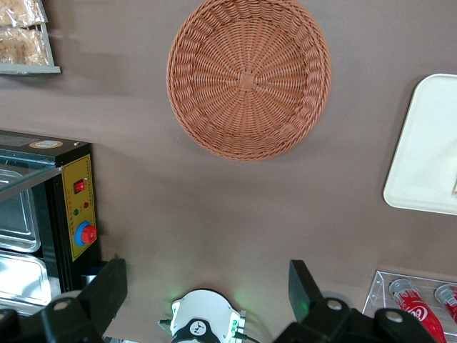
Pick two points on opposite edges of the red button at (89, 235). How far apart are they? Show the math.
Real span ≈ 4.3 cm
Edge pixels: (89, 225), (89, 243)
Apparent span = 243 − 225 = 18 px
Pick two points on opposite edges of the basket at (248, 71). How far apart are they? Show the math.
Real span ≈ 28.9 cm
Edge pixels: (167, 80), (330, 80)
Apparent span = 330 − 167 = 163 px
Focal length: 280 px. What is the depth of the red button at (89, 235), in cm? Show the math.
Distance = focal length × real span ÷ apparent span = 280 × 4.3 ÷ 18 = 66.9 cm
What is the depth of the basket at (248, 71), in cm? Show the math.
Distance = focal length × real span ÷ apparent span = 280 × 28.9 ÷ 163 = 49.6 cm
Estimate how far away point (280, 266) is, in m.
0.682
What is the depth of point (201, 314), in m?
0.658
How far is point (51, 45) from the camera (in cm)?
57.1
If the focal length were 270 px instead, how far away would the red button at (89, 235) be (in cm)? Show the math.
Distance = focal length × real span ÷ apparent span = 270 × 4.3 ÷ 18 = 64.5 cm
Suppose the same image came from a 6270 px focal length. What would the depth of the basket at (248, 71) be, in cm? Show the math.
Distance = focal length × real span ÷ apparent span = 6270 × 28.9 ÷ 163 = 1111.7 cm
